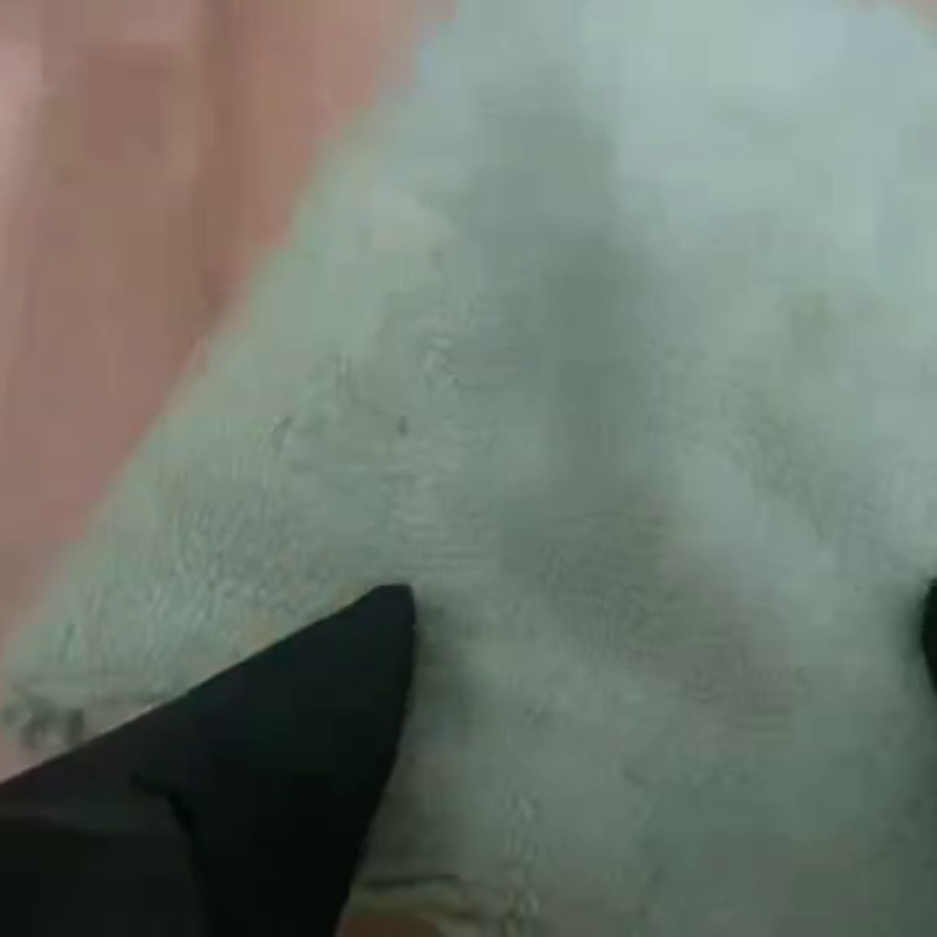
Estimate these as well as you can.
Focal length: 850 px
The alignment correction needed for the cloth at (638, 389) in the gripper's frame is 0.1 inches to the left and 0.9 inches up.
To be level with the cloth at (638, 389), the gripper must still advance 1.1 inches.
